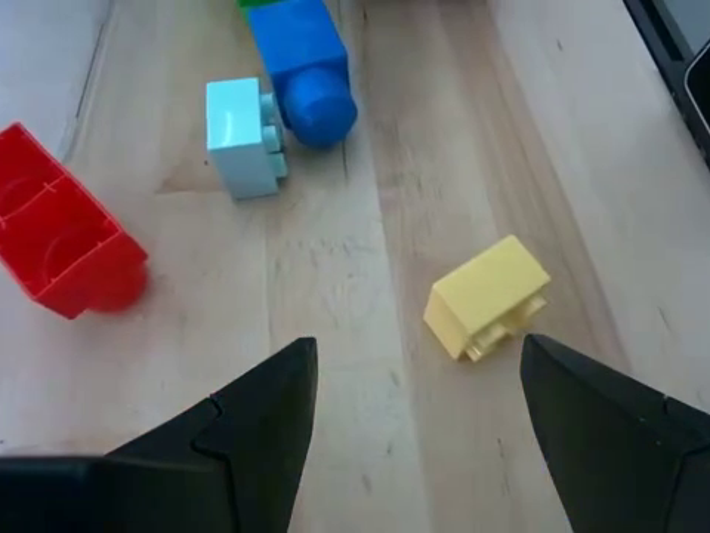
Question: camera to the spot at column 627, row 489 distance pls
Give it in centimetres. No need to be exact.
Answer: 7 cm

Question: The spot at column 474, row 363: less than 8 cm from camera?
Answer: no

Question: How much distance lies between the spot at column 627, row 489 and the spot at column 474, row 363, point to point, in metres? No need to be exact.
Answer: 0.10 m

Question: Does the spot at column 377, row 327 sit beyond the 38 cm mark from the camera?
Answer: no

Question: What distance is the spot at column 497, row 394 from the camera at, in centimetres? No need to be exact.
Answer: 16 cm

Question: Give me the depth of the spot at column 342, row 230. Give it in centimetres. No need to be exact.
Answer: 19 cm

